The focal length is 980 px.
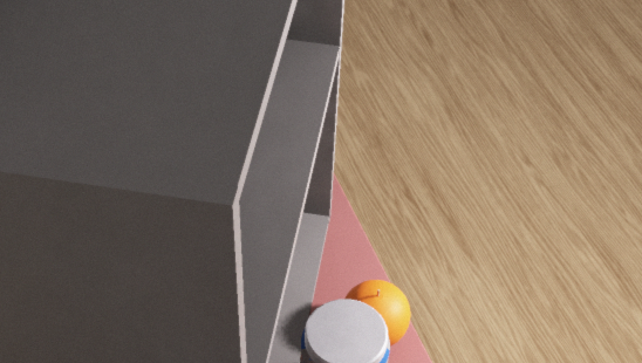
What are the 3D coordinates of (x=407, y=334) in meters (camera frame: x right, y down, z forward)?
(0.093, 0.166, 1.056)

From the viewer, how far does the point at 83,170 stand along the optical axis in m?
0.49

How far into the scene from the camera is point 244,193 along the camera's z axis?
823 mm

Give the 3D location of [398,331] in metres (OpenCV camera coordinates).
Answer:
(0.081, 0.156, 1.007)

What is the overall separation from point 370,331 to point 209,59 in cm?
43.1

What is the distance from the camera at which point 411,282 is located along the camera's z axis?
217.8 centimetres

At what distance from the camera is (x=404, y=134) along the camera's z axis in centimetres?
249.0

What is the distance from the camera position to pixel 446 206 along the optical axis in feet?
7.65

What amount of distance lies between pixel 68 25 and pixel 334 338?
442 mm

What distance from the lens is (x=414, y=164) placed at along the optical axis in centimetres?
242.0

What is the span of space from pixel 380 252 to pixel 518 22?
0.94 m

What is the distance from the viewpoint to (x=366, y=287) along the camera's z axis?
1.02 metres

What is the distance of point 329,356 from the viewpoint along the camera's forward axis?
0.89 m

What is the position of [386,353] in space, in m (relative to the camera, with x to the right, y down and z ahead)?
(0.061, 0.161, 0.912)

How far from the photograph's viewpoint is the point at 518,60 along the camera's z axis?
2696 mm
